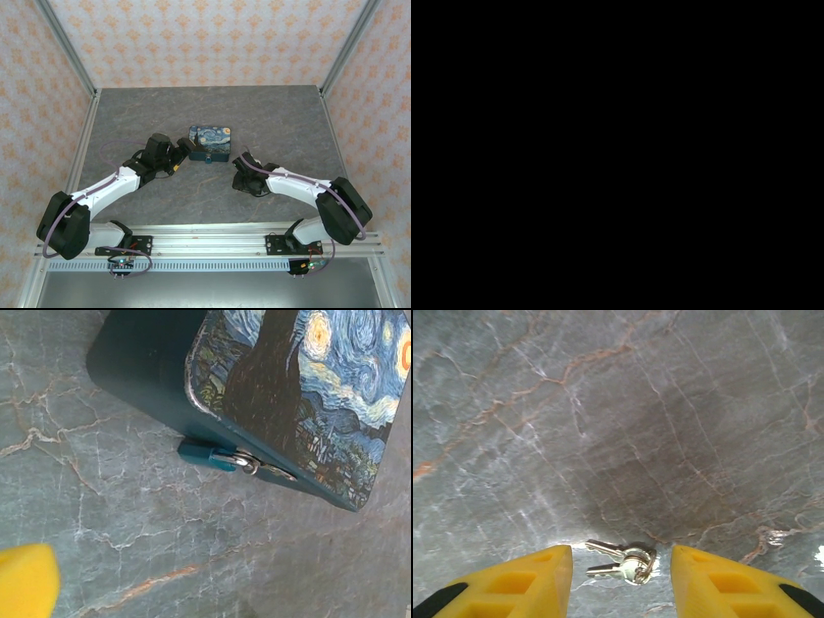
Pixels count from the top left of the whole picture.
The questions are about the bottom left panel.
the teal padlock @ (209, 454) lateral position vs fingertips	left by 2 cm
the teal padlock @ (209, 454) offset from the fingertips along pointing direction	11 cm
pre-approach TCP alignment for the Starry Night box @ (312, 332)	right by 3 cm; up by 3 cm
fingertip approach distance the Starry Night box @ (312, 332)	11 cm
